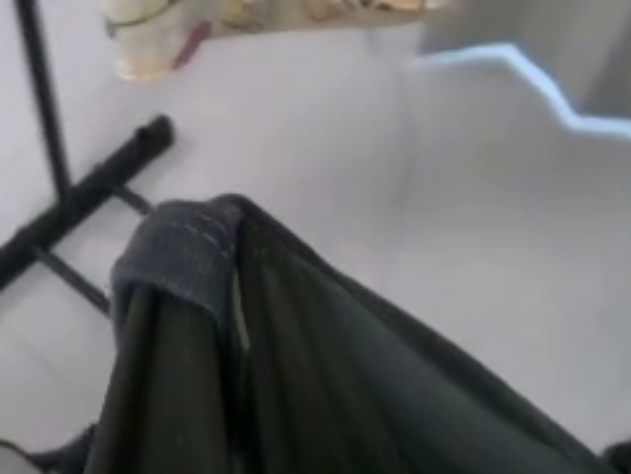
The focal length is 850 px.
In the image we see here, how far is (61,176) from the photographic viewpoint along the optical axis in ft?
3.38

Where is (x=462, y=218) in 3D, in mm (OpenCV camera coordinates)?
(184, -23, 1165)

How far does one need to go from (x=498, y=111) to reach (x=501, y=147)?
0.07 meters

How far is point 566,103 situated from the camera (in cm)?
127.0

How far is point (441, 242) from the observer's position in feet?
3.75

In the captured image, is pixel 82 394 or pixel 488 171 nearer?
pixel 82 394

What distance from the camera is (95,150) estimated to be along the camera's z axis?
1.17 m

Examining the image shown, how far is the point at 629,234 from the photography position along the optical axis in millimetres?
1172

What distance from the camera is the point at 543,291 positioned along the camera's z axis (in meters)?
1.11

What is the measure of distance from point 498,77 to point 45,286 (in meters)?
0.71

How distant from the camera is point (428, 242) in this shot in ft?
3.74

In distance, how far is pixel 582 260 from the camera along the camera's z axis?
3.753 feet

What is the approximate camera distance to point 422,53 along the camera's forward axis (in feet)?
4.32

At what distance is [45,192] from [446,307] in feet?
1.78

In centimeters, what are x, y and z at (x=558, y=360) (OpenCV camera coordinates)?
(27.9, 14.6, 106.7)

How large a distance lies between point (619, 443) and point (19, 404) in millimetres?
677

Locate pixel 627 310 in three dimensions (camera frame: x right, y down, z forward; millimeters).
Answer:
(366, 90, 1111)

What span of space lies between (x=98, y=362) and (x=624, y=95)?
30.28 inches

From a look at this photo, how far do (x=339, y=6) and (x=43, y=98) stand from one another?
49.3 centimetres
